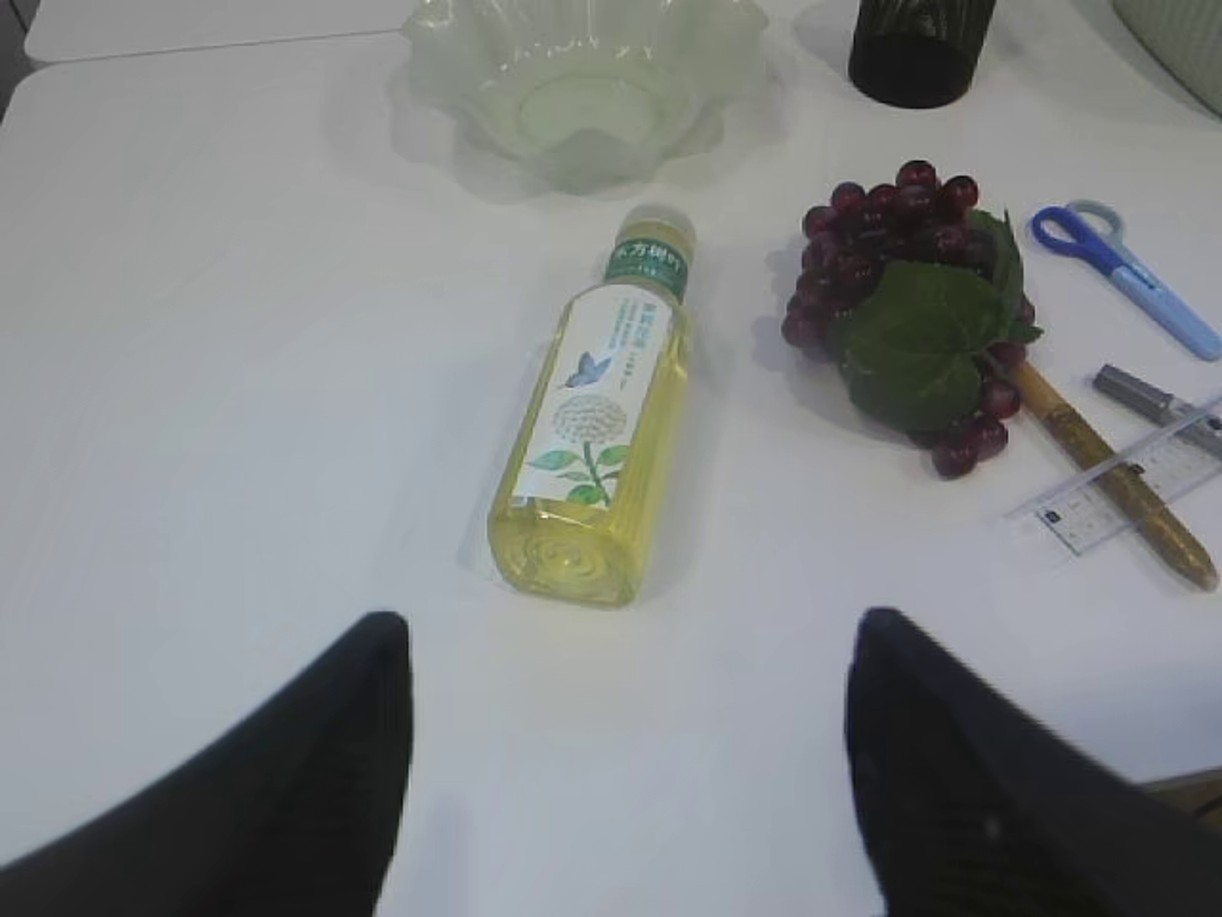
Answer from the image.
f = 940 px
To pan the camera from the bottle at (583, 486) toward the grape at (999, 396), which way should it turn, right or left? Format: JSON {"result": "right"}
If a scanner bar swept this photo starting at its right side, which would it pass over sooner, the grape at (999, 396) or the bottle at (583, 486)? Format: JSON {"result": "the grape"}
